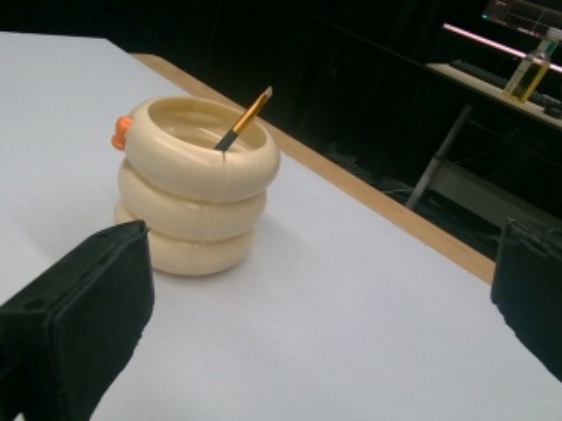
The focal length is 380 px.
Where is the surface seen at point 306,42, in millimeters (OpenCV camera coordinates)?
(103, -670, 1519)

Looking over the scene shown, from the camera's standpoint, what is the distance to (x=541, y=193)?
5.267ft

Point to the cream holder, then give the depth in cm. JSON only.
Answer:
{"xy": [197, 179], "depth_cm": 22.2}

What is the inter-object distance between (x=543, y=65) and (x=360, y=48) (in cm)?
52.5

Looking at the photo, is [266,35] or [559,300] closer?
[559,300]

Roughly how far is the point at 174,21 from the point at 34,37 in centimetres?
94.9

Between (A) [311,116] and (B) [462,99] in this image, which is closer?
(B) [462,99]

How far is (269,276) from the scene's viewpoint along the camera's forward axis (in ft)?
0.975

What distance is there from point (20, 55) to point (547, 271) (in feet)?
1.946

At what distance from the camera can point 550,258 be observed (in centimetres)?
7.3

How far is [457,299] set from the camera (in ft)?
1.165

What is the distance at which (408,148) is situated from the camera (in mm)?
2067

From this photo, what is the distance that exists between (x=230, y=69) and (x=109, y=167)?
143.7 centimetres

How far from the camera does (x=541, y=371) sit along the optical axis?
31.4cm

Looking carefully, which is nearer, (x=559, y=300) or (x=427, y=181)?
(x=559, y=300)

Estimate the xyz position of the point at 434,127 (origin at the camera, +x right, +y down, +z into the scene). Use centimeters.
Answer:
(80.0, -43.4, 196.2)

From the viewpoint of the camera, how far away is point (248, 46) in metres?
1.594

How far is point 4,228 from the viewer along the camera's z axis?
25.4 cm
